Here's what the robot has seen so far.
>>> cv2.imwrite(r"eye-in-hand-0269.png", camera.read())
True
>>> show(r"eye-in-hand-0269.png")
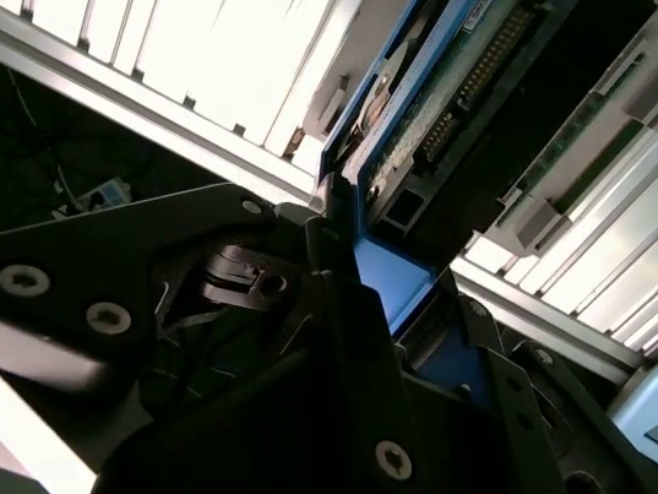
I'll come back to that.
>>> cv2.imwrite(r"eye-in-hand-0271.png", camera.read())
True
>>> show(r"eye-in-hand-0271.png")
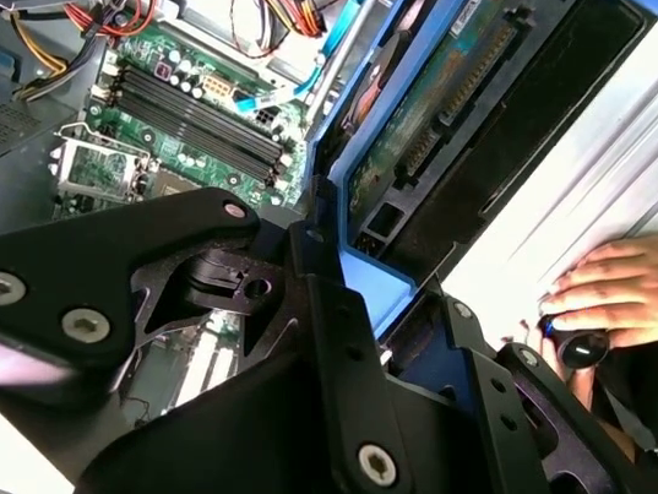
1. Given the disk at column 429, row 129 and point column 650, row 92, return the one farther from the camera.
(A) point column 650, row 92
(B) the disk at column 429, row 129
(A) point column 650, row 92
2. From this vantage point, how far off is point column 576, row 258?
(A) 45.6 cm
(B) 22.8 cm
(A) 45.6 cm
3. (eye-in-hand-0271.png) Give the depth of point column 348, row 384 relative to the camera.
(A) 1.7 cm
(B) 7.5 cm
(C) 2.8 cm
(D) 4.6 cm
(B) 7.5 cm
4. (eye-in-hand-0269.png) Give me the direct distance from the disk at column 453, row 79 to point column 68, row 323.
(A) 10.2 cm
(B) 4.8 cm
(A) 10.2 cm
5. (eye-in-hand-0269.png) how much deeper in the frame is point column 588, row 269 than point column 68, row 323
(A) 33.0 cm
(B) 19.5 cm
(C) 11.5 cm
(A) 33.0 cm
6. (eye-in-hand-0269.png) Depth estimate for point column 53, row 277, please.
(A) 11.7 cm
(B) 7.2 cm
(B) 7.2 cm
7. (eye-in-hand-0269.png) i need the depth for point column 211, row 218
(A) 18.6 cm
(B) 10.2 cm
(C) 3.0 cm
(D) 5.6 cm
(B) 10.2 cm
